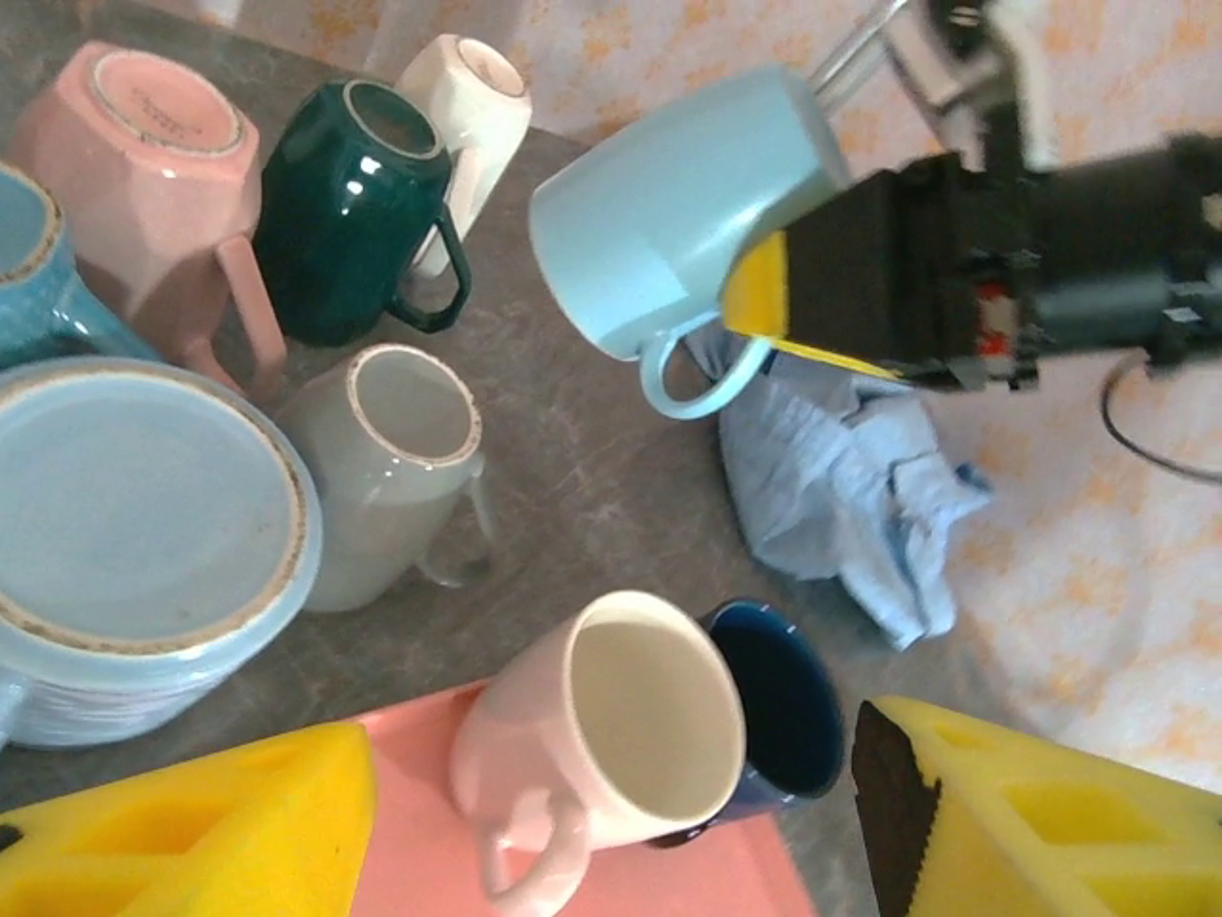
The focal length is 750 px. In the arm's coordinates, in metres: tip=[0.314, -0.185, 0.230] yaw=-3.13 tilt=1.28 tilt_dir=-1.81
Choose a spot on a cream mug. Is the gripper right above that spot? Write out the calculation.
Cream mug: at (602, 734)
Spot straight below the gripper: below the picture
Error right in the picture ≈ 0.119 m
Error up in the picture ≈ 0.081 m
Picture right, in the arm's axes = (cos(yaw), sin(yaw)) = (cos(-3.13), sin(-3.13)) = (-1.000, -0.012)
Picture up, in the arm's axes = (-sin(yaw), cos(yaw)) = (0.012, -1.000)
Move = error right × picture right + error up × picture up = 0.119 × (-1.000, -0.012) + 0.081 × (0.012, -1.000) = (-0.118, -0.082) m
Target = tip + move = (0.314, -0.185) + (-0.118, -0.082) = (0.196, -0.267) m
Distance to move = √((-0.118)² + (-0.082)²) = 0.144 m
Lined up (within 0.02 m)? 0.144 ≥ 0.02, so no
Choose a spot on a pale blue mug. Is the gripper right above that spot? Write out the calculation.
Pale blue mug: at (659, 213)
Spot straight below the gripper: below the picture
Error right in the picture ≈ 0.040 m
Error up in the picture ≈ 0.203 m
Picture right, in the arm's axes = (cos(yaw), sin(yaw)) = (cos(-3.13), sin(-3.13)) = (-1.000, -0.012)
Picture up, in the arm's axes = (-sin(yaw), cos(yaw)) = (0.012, -1.000)
Move = error right × picture right + error up × picture up = 0.040 × (-1.000, -0.012) + 0.203 × (0.012, -1.000) = (-0.038, -0.203) m
Target = tip + move = (0.314, -0.185) + (-0.038, -0.203) = (0.276, -0.388) m
Distance to move = √((-0.038)² + (-0.203)²) = 0.207 m
Lined up (within 0.02 m)? 0.207 ≥ 0.02, so no
